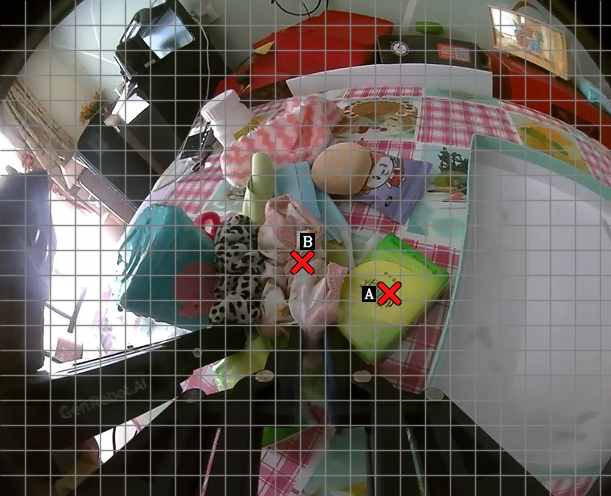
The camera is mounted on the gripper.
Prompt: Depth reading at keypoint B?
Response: 0.133 m.

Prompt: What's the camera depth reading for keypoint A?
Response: 0.117 m.

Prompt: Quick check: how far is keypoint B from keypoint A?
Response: 0.051 m.

